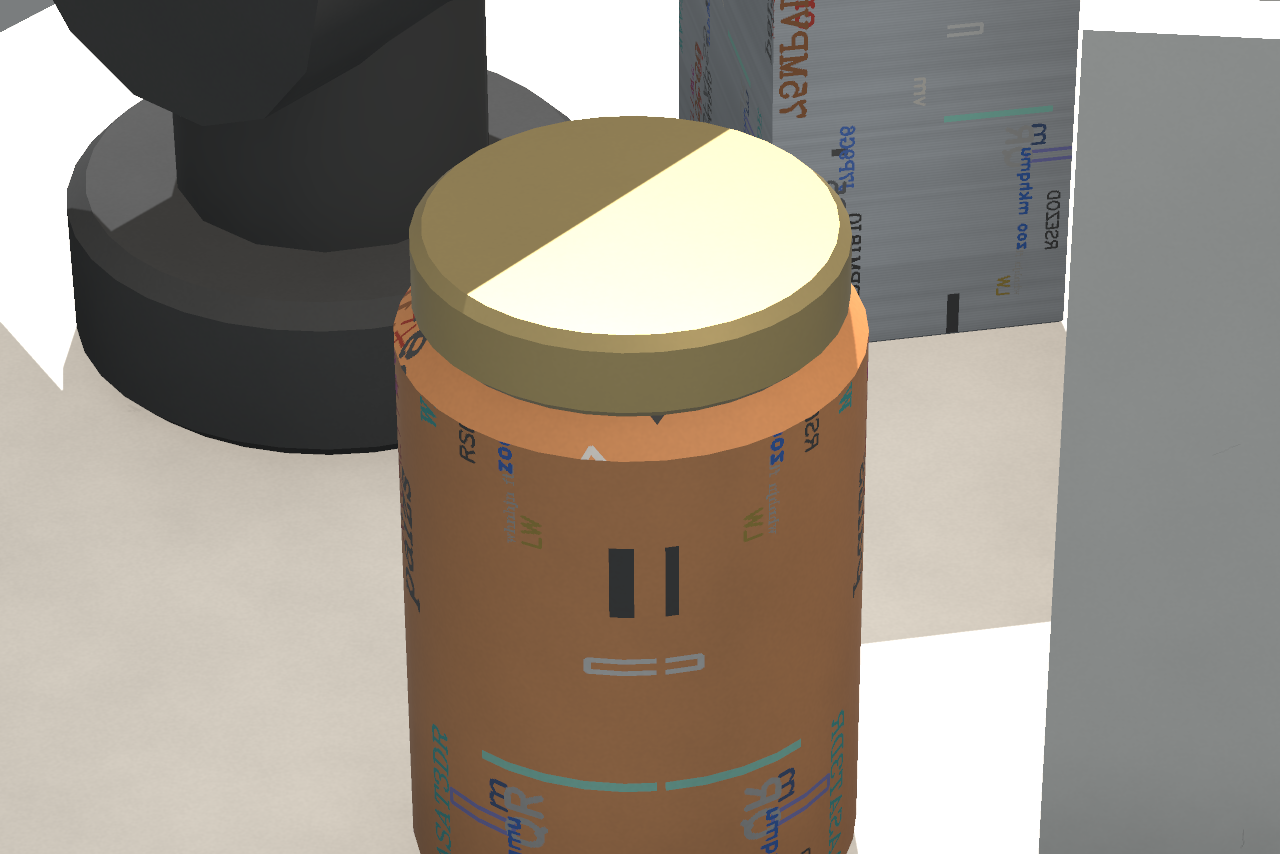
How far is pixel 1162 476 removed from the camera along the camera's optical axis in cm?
75.9

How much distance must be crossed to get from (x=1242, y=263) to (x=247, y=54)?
0.726ft

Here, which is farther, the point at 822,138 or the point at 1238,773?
the point at 822,138

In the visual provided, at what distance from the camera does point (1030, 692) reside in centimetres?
86.1

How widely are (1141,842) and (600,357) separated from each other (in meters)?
0.140

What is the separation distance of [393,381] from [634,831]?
16.1cm

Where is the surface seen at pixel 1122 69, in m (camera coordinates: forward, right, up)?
(0.719, 0.073, 0.054)

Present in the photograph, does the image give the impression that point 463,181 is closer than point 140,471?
Yes

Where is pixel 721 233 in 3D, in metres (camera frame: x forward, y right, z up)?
(0.754, 0.013, 0.031)

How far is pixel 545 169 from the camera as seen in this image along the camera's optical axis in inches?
30.32

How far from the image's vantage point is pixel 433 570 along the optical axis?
0.769 meters

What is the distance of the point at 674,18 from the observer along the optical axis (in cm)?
106.7

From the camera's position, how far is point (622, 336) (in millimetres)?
729

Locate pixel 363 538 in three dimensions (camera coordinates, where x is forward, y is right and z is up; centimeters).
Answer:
(90.1, -5.2, -2.1)

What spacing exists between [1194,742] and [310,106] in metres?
0.222

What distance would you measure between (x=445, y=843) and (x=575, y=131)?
122 mm

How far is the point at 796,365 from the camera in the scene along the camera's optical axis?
2.440 ft

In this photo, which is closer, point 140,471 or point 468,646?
point 468,646

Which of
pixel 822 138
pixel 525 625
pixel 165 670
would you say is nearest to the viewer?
pixel 525 625

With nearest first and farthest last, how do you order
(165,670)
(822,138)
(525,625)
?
(525,625) → (165,670) → (822,138)

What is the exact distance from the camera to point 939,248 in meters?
0.946

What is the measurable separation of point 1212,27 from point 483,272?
0.391 feet

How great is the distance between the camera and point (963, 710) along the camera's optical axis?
0.856 meters
